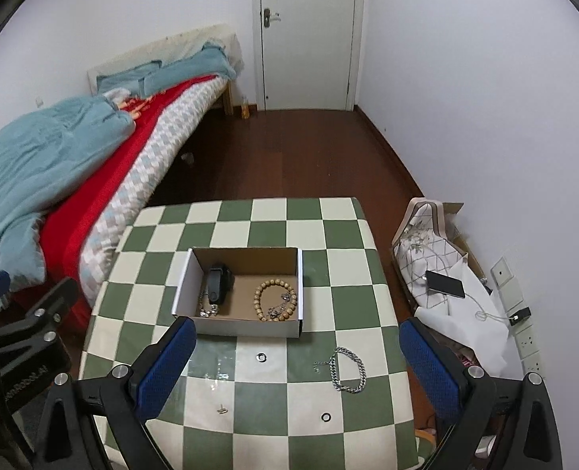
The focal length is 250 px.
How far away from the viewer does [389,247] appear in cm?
104.7

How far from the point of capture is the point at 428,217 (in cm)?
77.2

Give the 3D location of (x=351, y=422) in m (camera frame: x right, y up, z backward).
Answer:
(0.085, -0.259, -0.260)

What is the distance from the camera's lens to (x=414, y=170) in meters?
1.25

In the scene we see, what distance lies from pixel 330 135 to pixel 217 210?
4.937ft

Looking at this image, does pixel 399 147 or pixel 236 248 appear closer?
pixel 236 248

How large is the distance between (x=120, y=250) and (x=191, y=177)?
41.56 inches

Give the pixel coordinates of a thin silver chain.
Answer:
(208, 309)

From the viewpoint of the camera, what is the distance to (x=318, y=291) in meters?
0.41

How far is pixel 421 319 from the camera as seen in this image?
61.2cm

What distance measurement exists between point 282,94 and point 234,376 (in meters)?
2.35

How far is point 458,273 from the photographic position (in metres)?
0.70

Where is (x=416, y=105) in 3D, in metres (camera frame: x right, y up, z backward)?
(0.702, 0.739, -1.107)

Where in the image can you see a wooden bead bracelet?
(264,297)

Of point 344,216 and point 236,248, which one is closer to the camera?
point 236,248

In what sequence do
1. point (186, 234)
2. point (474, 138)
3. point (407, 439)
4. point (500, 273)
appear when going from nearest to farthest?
1. point (407, 439)
2. point (186, 234)
3. point (500, 273)
4. point (474, 138)

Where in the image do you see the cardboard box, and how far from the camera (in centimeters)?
(239,331), 33.2 centimeters

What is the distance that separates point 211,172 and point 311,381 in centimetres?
140.1

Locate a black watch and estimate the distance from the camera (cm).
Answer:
(216, 284), 36.3 cm

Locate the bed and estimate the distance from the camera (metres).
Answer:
(100, 146), 0.642 metres

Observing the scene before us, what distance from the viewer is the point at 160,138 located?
82.5 centimetres

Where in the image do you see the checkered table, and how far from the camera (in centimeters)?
[267, 225], 51.2 centimeters

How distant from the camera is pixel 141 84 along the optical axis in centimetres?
149.5
